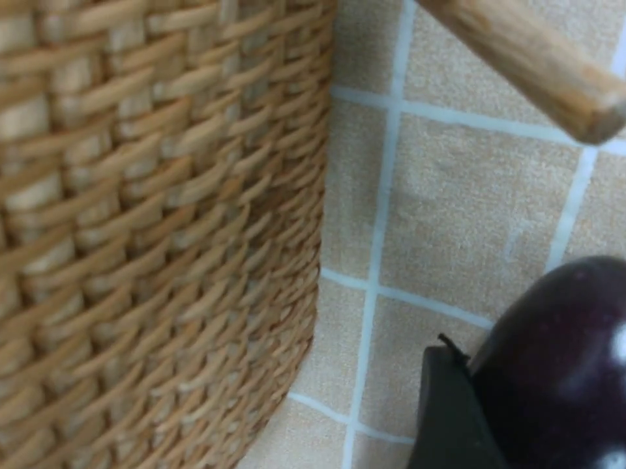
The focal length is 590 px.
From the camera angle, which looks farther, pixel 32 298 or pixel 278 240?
pixel 278 240

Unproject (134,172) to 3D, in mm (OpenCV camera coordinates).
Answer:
(-24, -8, 80)

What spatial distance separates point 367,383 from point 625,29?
0.100m

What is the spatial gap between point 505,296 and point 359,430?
2.45 inches

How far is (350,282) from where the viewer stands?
14.0 cm

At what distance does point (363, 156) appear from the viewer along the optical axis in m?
0.124

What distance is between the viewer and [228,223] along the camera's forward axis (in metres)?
0.100

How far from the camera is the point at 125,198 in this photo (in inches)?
3.17

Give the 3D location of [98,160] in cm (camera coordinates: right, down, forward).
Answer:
(-2.6, -0.9, 7.4)

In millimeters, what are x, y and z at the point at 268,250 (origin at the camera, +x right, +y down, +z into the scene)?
(-9, 3, 115)

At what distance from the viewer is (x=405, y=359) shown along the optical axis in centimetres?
14.3

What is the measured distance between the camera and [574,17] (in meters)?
0.096

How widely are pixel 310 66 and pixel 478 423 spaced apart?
6.7 centimetres

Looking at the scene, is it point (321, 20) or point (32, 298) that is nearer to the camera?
point (32, 298)

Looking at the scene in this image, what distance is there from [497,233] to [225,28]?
0.067 m

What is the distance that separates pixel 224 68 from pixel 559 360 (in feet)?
0.227

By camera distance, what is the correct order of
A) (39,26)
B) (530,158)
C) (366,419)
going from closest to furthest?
(39,26) < (530,158) < (366,419)

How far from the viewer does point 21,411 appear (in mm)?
76

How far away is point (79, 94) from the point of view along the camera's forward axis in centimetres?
6.9

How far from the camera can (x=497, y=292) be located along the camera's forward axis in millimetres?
124

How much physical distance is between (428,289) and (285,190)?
0.042 m

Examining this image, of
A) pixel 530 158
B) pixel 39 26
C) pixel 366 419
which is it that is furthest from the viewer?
pixel 366 419
